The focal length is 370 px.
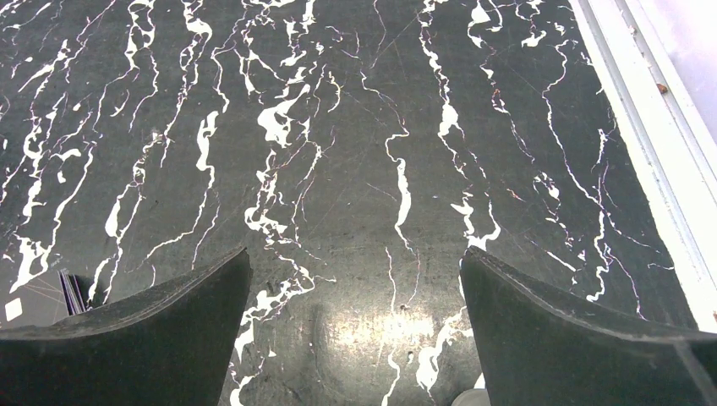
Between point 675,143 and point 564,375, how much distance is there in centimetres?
26.6

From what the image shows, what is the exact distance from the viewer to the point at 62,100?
0.305 meters

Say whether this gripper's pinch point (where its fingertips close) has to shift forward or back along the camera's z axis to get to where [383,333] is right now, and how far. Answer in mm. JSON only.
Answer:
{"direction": "forward", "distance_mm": 53}

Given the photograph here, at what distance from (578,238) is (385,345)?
5.09 inches

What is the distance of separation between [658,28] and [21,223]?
0.524 m

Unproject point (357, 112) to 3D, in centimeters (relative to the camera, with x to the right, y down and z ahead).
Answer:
(-0.1, -7.0, 27.0)

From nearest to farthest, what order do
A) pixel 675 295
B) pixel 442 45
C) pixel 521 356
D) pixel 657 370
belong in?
pixel 657 370 < pixel 521 356 < pixel 675 295 < pixel 442 45

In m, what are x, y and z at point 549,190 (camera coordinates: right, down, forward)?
(0.120, -0.010, 0.230)

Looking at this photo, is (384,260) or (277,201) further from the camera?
(277,201)

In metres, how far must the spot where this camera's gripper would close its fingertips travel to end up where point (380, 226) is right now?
0.082

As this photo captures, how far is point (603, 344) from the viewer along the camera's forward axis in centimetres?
6.2

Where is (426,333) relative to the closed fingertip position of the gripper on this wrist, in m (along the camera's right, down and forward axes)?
(0.039, 0.050, 0.051)

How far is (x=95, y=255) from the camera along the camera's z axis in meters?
0.239

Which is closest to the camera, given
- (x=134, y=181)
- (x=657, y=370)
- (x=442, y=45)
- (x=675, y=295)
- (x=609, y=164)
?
(x=657, y=370)

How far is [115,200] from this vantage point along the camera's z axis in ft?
0.841

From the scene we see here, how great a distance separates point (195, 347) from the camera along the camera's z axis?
9.9 centimetres

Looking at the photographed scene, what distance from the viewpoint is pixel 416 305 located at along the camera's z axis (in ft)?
0.679

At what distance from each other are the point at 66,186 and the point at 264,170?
0.489 feet

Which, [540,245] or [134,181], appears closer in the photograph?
[540,245]

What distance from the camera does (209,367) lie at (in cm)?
10.8

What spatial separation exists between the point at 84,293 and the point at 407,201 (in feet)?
0.695

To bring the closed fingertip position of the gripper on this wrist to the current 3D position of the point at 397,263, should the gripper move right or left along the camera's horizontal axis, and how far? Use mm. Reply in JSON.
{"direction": "right", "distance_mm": 25}

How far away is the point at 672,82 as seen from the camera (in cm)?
27.9

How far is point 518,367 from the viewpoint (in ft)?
0.312

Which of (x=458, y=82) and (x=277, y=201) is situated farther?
(x=458, y=82)

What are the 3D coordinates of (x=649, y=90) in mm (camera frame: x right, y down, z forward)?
(220, -88, 275)

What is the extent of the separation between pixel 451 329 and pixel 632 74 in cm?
24.9
